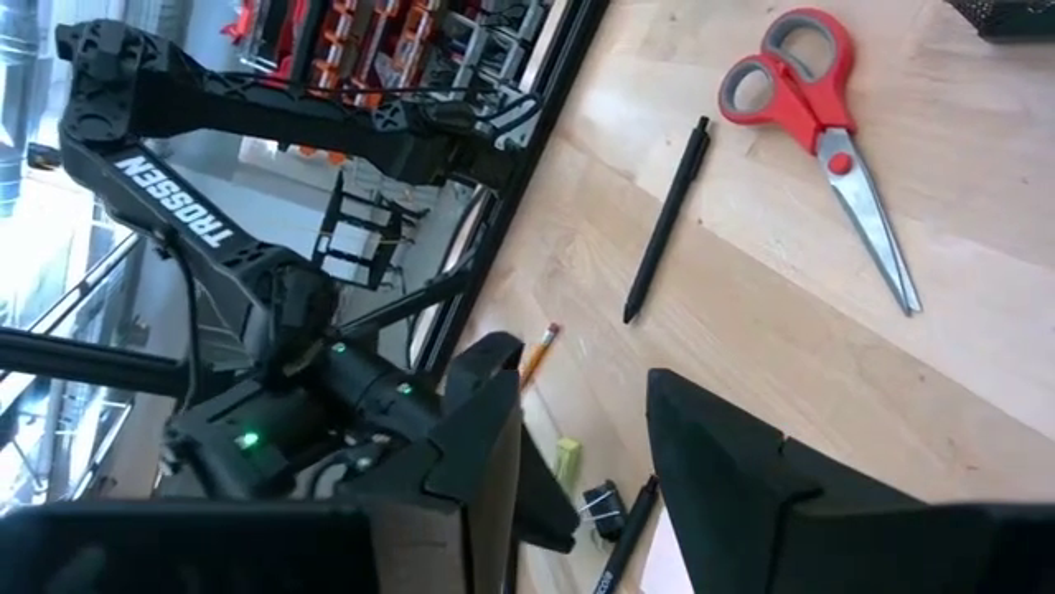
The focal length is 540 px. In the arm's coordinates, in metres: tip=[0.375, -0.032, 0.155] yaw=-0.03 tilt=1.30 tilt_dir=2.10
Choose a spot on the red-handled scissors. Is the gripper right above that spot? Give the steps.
Red-handled scissors: at (803, 108)
Spot straight below the gripper: (1004, 491)
Gap right in the image: about 0.000 m
Gap up in the image: about 0.189 m
Image right, in the arm's axes = (cos(yaw), sin(yaw)) = (cos(-0.03), sin(-0.03)) = (1.000, -0.030)
Image up, in the arm's axes = (-sin(yaw), cos(yaw)) = (0.030, 1.000)
Move = gap right * image right + gap up * image up = 0.000 * (1.000, -0.030) + 0.189 * (0.030, 1.000) = (0.006, 0.189) m
New position = tip + move = (0.375, -0.032) + (0.006, 0.189) = (0.381, 0.157) m
Length of the move = sqrt(0.006^2 + 0.189^2) = 0.189 m
Lined up (within 0.02 m)? 0.189 >= 0.02, so no
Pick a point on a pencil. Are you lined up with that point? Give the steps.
Pencil: at (539, 348)
Spot straight below the gripper: (1004, 491)
Gap right in the image: about -0.280 m
Gap up in the image: about 0.187 m
Image right, in the arm's axes = (cos(yaw), sin(yaw)) = (cos(-0.03), sin(-0.03)) = (1.000, -0.030)
Image up, in the arm's axes = (-sin(yaw), cos(yaw)) = (0.030, 1.000)
Move = gap right * image right + gap up * image up = -0.280 * (1.000, -0.030) + 0.187 * (0.030, 1.000) = (-0.274, 0.195) m
New position = tip + move = (0.375, -0.032) + (-0.274, 0.195) = (0.101, 0.163) m
Length of the move = sqrt((-0.274)^2 + 0.195^2) = 0.336 m
Lined up (within 0.02 m)? 0.336 >= 0.02, so no
